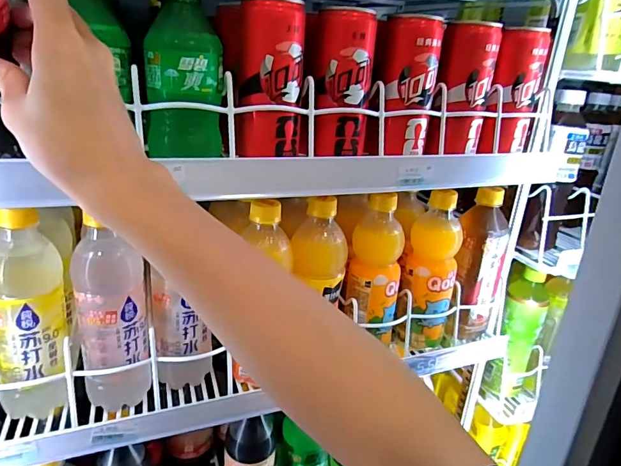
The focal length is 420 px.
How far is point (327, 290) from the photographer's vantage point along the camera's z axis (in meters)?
0.46

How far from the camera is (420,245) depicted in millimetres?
521

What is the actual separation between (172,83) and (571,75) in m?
0.44

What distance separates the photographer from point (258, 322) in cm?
24.5

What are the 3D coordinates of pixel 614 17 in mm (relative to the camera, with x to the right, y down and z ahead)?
(338, -240, 471)

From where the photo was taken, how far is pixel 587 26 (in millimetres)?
486

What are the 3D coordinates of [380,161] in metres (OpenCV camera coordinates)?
(0.067, -0.069, 0.407)

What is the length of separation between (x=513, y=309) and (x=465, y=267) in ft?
0.52

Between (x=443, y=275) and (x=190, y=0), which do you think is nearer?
(x=190, y=0)

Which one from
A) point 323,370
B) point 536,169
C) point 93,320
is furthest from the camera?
point 536,169

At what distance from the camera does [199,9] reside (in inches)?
13.37

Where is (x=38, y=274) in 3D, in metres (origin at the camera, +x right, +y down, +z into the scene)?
(-0.241, 0.037, 0.374)

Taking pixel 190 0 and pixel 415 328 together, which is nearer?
pixel 190 0

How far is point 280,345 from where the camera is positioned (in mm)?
243

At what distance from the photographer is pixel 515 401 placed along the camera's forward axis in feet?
2.26

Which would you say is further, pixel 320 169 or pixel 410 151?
pixel 410 151

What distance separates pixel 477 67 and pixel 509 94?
0.06 meters

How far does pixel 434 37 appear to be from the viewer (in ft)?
1.30

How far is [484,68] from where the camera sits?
0.43 meters

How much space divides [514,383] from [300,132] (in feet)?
1.77

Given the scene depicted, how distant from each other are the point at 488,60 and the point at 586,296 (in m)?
0.26

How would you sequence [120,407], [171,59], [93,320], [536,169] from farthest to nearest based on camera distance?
[536,169], [120,407], [93,320], [171,59]

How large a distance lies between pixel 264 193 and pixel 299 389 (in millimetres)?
192
